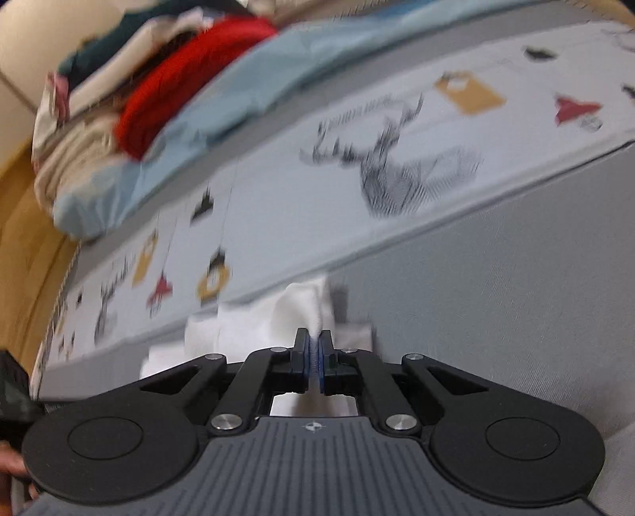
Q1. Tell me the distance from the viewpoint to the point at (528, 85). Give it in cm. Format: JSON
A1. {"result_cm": 24.0}

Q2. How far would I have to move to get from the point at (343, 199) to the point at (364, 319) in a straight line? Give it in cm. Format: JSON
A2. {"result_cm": 13.5}

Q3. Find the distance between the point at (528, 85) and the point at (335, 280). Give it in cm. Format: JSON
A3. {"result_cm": 33.1}

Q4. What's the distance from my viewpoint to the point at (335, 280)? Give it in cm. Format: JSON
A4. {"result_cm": 25.0}

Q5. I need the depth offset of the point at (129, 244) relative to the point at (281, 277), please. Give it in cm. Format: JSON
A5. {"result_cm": 32.1}

